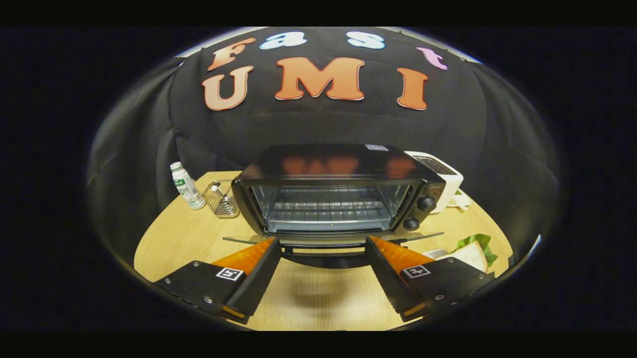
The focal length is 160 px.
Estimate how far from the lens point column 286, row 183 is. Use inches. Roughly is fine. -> The depth is 10 in.
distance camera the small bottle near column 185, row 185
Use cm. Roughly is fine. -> It's about 38 cm away.
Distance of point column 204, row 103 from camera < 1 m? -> Yes
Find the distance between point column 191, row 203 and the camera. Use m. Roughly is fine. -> The depth is 0.42 m.
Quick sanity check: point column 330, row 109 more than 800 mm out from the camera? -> No
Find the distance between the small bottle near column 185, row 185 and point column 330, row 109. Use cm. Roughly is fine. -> I'd say 60 cm.
